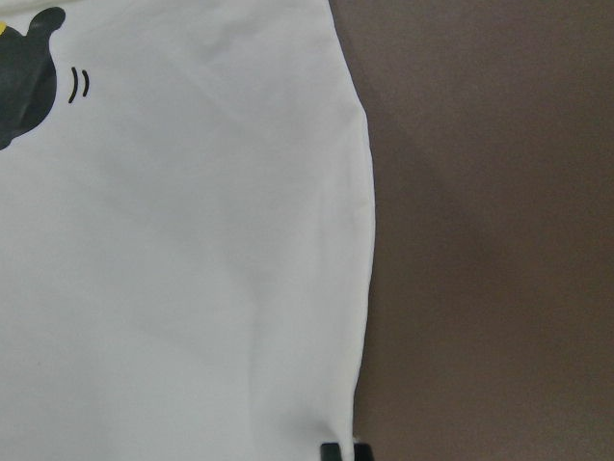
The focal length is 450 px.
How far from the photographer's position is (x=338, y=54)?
0.806 feet

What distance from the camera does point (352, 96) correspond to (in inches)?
9.60

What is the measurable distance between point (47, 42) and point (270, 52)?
0.469 feet

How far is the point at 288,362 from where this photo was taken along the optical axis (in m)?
0.23

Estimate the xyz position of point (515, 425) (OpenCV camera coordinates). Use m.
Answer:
(0.105, 0.099, 0.225)

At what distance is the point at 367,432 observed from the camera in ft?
0.78

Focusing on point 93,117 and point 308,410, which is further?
point 93,117

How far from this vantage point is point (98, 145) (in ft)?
0.87

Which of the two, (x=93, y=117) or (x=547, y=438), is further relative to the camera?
(x=93, y=117)

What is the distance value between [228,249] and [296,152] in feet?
0.21

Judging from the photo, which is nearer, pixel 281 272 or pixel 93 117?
pixel 281 272

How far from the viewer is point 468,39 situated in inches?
9.30

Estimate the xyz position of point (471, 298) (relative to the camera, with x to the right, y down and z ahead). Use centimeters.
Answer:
(8.5, 3.5, 23.1)

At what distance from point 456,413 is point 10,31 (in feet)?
1.14

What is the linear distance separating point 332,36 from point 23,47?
194 mm

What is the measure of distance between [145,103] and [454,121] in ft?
0.58

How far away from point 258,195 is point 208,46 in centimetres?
9.2

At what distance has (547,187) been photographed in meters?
0.23

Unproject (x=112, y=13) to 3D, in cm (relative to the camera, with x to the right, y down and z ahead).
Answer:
(-11.7, -13.0, 26.7)

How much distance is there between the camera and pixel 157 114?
0.26 meters

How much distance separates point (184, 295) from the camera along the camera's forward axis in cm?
25.2
